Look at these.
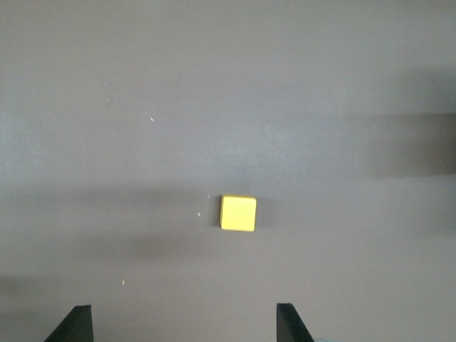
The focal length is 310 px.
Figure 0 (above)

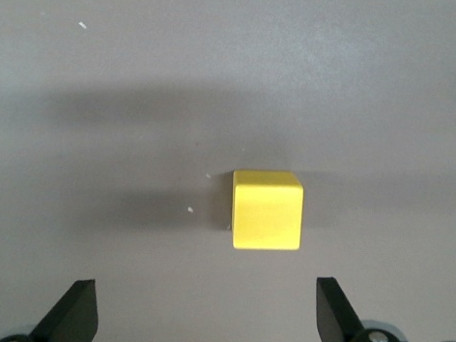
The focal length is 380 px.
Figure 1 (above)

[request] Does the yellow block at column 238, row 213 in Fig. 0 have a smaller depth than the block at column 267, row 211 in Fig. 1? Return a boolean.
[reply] False
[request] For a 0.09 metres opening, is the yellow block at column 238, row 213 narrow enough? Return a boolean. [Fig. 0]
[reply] True
